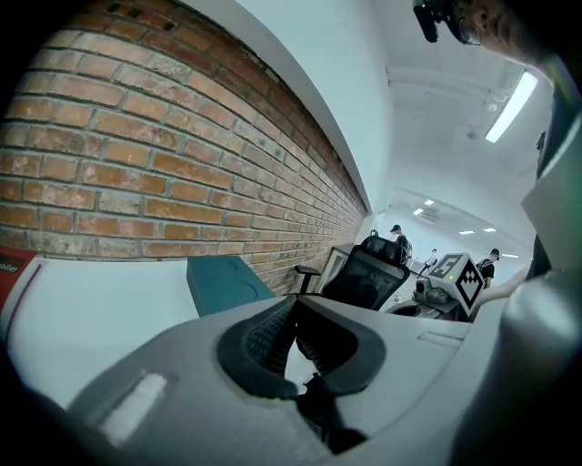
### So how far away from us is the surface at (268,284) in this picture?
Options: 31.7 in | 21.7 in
31.7 in

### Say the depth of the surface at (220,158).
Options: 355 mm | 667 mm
355 mm

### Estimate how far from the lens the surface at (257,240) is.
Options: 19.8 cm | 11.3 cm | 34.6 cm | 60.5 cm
60.5 cm

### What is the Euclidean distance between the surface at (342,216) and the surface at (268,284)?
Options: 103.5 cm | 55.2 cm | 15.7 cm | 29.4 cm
103.5 cm

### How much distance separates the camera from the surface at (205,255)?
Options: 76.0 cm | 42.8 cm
42.8 cm

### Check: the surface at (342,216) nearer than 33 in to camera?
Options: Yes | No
No

